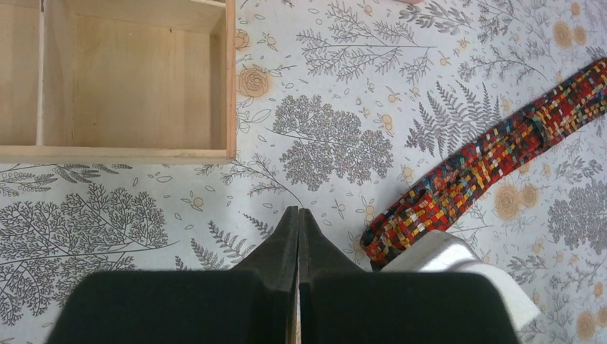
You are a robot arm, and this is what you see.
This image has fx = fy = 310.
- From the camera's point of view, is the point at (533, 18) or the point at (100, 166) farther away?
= point at (533, 18)
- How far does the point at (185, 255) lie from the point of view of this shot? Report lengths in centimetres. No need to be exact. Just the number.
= 25
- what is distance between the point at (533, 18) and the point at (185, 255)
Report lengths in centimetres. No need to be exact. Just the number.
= 52
